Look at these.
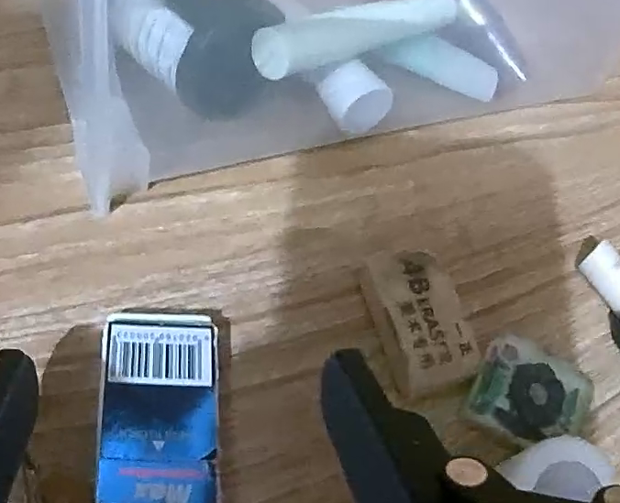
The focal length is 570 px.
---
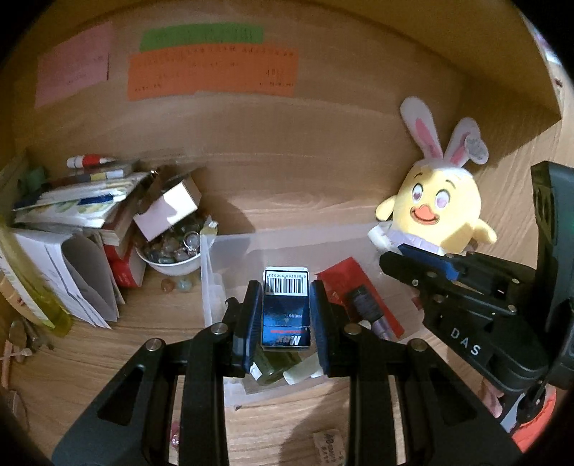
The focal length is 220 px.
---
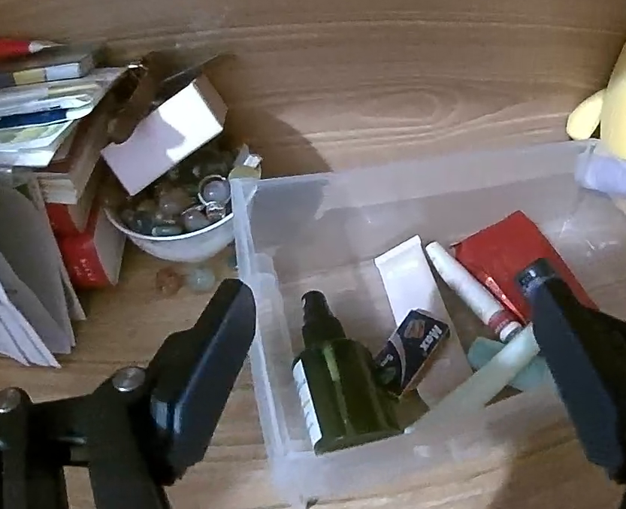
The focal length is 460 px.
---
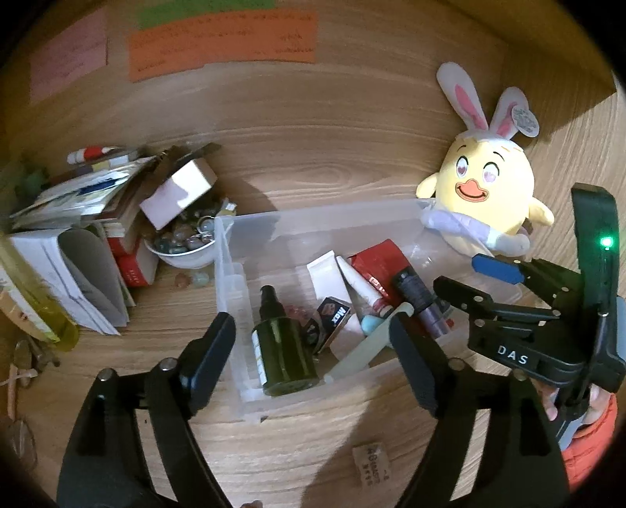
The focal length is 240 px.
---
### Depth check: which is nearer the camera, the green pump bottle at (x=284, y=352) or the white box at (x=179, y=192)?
the green pump bottle

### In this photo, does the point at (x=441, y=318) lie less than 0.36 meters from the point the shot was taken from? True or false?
true

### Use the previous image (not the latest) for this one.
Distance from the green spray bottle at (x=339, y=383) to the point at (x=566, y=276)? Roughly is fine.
about 0.16 meters

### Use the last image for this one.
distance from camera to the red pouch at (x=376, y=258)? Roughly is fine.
about 0.25 meters

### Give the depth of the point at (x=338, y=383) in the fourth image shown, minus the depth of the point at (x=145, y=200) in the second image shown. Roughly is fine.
-0.07 meters

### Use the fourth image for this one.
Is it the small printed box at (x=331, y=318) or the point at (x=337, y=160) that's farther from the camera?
the point at (x=337, y=160)

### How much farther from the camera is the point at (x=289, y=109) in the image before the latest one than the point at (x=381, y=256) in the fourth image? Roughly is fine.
0.08 meters

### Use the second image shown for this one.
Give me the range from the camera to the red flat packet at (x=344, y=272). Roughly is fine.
about 0.27 meters

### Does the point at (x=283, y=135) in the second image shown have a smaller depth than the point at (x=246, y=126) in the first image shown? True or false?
false

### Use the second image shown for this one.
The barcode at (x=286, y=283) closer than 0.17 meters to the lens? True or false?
true

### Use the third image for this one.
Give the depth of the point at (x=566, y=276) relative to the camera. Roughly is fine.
about 0.26 meters

